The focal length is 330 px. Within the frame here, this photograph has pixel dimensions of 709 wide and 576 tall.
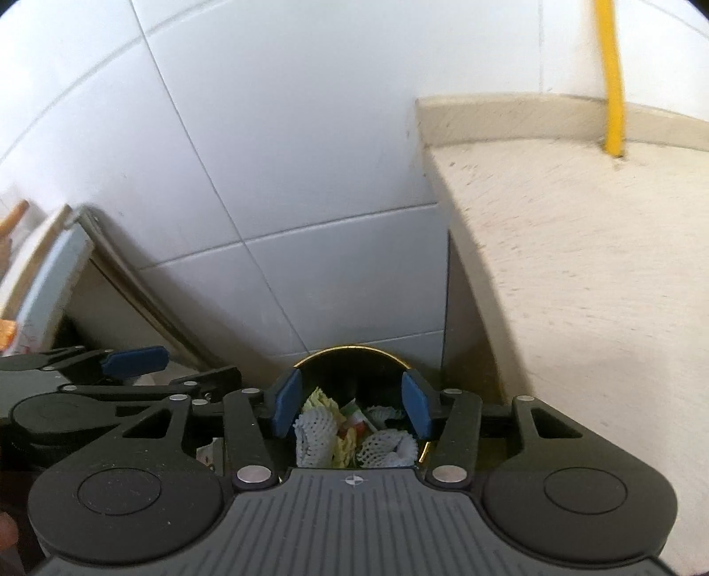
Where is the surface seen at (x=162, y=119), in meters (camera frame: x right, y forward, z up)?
(-0.177, 0.236, 0.166)

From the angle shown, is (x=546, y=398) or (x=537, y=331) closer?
(x=546, y=398)

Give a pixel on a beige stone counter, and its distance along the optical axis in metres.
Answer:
[576, 265], 0.159 metres

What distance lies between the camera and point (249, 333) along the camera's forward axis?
516 mm

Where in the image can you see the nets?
(312, 436)

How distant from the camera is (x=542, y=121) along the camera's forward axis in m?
0.23

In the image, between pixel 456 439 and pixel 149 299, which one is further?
pixel 149 299

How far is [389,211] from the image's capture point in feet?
1.12

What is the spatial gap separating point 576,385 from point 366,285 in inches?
12.84

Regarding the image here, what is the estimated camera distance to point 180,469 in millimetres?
52

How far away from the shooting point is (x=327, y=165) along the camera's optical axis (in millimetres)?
296

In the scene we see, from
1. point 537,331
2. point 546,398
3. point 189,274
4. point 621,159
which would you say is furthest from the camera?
point 189,274

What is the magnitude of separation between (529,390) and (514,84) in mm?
257

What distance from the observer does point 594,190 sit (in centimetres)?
19.3

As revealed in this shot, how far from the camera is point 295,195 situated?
321 millimetres

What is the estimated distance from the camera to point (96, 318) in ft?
1.40

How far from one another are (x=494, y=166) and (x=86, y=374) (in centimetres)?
31.7

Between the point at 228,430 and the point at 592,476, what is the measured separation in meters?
0.08

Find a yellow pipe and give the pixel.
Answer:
(611, 79)

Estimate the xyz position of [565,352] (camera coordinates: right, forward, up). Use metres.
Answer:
(0.100, 0.132, -0.026)

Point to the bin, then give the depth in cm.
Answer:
[349,352], 48.9 cm
